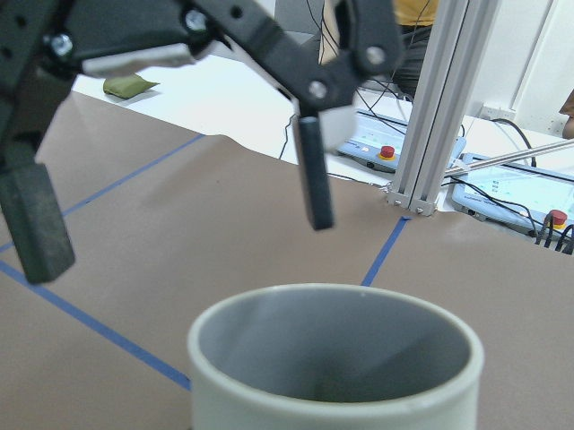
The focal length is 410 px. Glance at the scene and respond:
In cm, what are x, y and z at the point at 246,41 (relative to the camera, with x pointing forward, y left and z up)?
(12.8, 1.3, 5.3)

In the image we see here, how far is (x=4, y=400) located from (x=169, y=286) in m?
0.176

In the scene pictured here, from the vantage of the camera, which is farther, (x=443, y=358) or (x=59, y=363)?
(x=59, y=363)

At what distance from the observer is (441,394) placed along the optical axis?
4.15 inches

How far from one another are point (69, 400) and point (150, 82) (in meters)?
1.035

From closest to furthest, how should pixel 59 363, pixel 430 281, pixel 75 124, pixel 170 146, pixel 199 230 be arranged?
pixel 59 363, pixel 430 281, pixel 199 230, pixel 170 146, pixel 75 124

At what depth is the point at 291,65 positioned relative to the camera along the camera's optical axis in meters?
0.132

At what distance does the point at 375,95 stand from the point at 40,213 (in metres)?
1.230

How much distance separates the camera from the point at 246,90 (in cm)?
126.3

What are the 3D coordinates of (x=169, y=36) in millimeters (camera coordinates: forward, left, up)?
(128, 37, 55)

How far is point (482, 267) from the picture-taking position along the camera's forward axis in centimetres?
51.9

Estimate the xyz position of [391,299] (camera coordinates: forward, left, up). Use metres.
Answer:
(0.151, -0.038, -0.031)

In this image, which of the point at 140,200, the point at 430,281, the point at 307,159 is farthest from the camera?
the point at 140,200

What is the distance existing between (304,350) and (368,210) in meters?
0.461

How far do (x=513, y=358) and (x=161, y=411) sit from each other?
33.8cm

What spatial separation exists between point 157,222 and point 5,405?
0.265 meters

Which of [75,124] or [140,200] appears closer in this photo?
[140,200]

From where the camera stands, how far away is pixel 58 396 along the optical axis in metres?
0.356

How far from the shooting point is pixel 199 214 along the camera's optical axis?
0.576 meters

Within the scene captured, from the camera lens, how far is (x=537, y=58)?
80.76 inches

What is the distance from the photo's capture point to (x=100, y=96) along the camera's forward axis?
45.19 inches

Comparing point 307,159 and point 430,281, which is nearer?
point 307,159

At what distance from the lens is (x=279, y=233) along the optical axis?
551 mm
